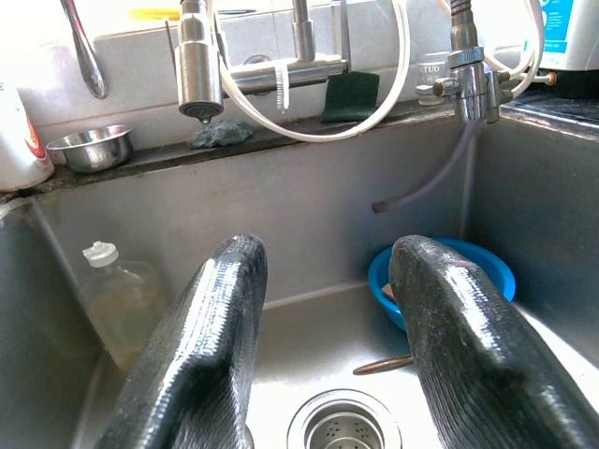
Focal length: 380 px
Q: Distance of the point at [162, 239] from the lens? Roughly is fine.
A: Depth: 0.44 m.
Q: Please tell me whether the point at [418, 345] or the point at [485, 335] is farther from the camera.
A: I'd go with the point at [418, 345].
Q: I need to know: is the point at [466, 47] nearer the camera than the point at [463, 184] is? Write 1 for yes and 0 for no.
A: 1
